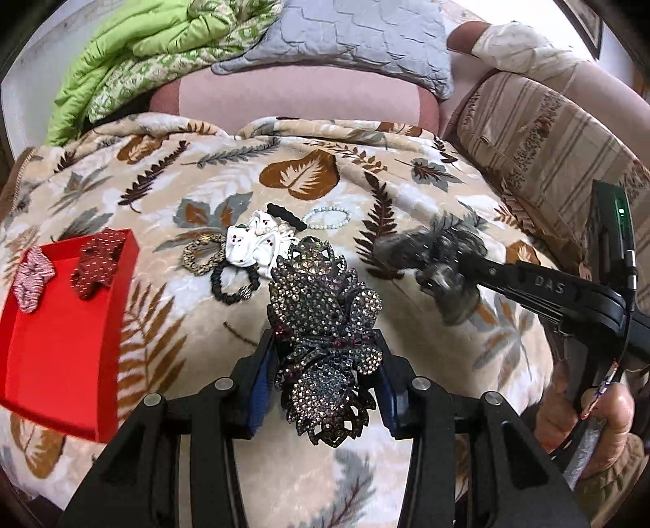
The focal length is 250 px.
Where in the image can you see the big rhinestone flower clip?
(325, 325)

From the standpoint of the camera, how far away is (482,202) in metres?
0.44

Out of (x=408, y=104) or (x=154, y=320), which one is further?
(x=408, y=104)

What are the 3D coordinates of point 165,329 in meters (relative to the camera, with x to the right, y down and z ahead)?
(-0.150, 0.055, 0.201)

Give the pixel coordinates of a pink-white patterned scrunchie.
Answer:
(32, 278)

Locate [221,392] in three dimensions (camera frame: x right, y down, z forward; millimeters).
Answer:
(-34, 41, 72)

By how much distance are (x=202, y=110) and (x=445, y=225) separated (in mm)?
554

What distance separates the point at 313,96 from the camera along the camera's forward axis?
0.48 metres

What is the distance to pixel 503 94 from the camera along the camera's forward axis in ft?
1.32

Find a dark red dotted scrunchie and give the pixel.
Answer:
(97, 264)

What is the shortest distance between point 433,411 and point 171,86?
692mm

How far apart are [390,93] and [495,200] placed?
0.38 m

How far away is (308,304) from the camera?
0.340ft

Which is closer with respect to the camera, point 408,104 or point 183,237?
point 183,237

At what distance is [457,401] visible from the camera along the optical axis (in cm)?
6.7

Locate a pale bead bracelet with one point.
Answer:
[327, 217]

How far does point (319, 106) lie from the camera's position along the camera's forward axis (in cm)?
50.1

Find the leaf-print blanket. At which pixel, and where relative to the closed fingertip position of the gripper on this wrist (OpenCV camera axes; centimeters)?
(284,171), offset (-6.4, -20.0, 25.5)

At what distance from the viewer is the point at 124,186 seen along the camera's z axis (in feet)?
1.05

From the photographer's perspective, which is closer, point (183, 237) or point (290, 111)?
point (183, 237)

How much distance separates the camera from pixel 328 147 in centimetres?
45.6

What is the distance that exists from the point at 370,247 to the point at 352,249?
0.083 ft
